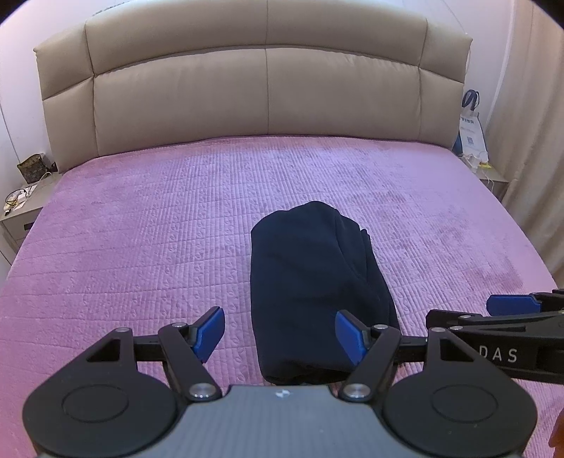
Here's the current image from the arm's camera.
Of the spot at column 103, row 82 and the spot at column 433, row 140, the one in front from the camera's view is the spot at column 103, row 82.
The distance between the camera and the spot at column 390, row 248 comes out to 59.6 centimetres.
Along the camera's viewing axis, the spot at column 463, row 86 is 86.4 centimetres out.
